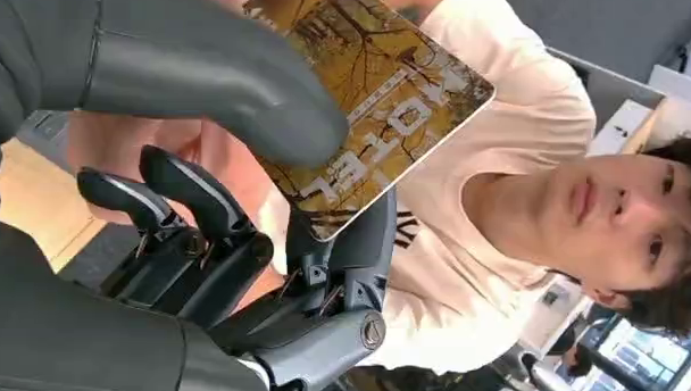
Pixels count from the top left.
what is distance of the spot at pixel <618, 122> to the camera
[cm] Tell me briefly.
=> The estimated depth of the spot at pixel <618, 122> from the camera is 293.8 cm.
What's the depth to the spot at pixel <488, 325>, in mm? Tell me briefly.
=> The distance from the camera to the spot at pixel <488, 325> is 676 mm.
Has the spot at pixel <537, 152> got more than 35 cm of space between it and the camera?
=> yes
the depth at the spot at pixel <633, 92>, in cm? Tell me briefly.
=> Measured from the camera, the spot at pixel <633, 92> is 297.6 cm away.
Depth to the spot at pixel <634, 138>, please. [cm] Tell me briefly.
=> The camera sees the spot at pixel <634, 138> at a depth of 290.9 cm.
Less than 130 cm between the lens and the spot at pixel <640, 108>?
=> no
